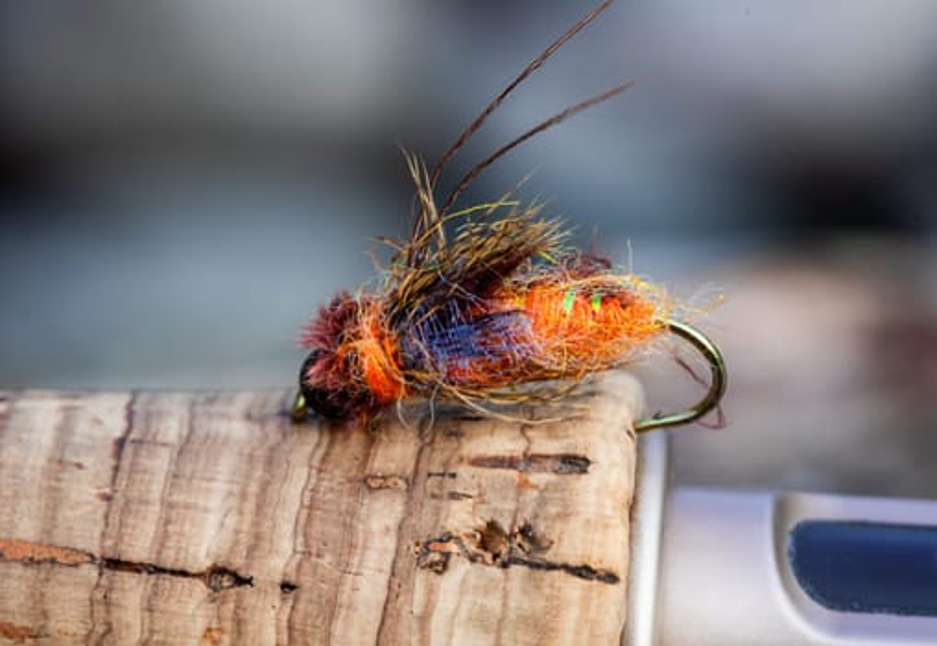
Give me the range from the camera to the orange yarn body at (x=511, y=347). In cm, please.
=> 6.7
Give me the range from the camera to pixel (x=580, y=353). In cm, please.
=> 6.7
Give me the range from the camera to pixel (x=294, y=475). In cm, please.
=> 6.7
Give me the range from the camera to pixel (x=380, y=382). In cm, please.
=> 6.8
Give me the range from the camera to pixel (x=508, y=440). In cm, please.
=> 6.6
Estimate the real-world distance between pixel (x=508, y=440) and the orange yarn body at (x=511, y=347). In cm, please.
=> 0.4
